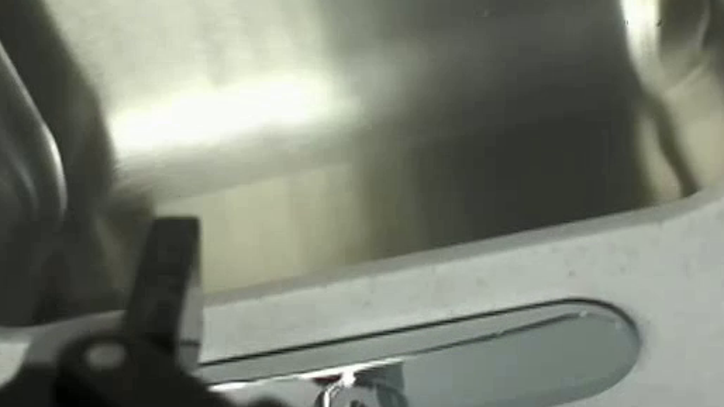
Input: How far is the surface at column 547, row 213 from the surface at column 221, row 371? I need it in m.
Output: 0.170m.
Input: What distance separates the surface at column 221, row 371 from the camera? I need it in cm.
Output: 50.0cm.
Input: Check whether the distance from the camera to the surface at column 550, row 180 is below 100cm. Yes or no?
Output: Yes.
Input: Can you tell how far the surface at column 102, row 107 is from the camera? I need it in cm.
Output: 58.1cm.
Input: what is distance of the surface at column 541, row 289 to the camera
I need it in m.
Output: 0.475m.
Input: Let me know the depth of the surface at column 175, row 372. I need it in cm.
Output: 11.4cm.
